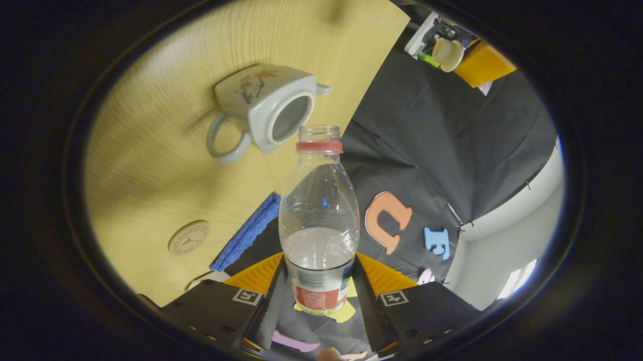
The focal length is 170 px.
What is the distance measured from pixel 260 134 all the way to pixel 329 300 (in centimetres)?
15.6

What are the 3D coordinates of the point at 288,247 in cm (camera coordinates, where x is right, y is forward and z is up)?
(-2.4, 10.2, -5.0)

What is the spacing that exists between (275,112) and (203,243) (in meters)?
0.312

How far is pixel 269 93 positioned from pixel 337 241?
0.107 meters

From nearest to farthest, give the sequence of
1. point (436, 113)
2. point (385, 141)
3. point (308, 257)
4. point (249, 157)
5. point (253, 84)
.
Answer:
point (253, 84) → point (308, 257) → point (249, 157) → point (436, 113) → point (385, 141)

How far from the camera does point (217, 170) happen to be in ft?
0.553

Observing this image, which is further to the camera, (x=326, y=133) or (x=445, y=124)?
(x=445, y=124)

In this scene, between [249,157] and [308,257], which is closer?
[308,257]

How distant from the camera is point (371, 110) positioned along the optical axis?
886 millimetres

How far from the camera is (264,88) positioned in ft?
0.231

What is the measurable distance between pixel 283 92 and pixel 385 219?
870mm

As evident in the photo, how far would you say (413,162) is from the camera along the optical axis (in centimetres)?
103.9

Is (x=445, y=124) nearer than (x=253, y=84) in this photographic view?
No

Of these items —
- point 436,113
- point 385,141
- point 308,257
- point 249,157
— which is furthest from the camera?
point 385,141

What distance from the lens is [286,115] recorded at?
0.361 feet

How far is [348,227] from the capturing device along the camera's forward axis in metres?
0.099

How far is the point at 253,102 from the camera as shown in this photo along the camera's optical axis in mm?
68

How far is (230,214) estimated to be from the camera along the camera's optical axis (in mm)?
282

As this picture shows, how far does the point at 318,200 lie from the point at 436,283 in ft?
0.319

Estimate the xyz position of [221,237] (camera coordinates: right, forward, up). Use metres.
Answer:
(-0.234, 0.300, -0.140)

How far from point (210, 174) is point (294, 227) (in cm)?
13.8

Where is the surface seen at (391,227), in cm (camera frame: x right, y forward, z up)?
(37.8, 81.4, -27.2)

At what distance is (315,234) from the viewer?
94 mm
